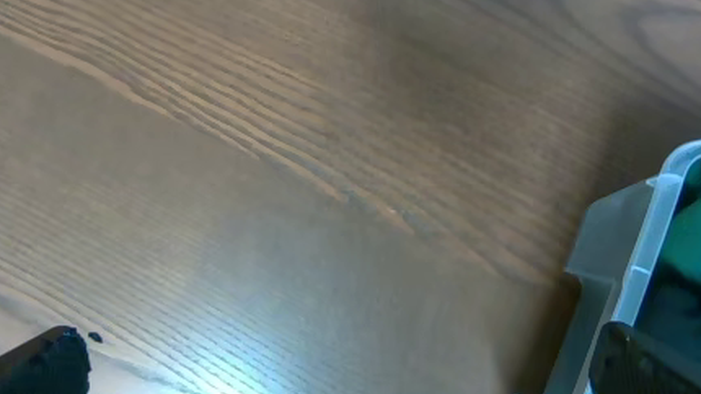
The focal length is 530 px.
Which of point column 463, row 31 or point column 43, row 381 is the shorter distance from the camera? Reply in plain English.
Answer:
Closer: point column 43, row 381
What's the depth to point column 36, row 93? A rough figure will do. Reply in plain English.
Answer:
Close to 438 mm.
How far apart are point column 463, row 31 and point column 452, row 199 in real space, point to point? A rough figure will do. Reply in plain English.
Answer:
Straight line: 146 mm.
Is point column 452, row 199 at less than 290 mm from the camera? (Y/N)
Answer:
N
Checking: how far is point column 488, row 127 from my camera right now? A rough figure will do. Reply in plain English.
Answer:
I'd say 446 mm.
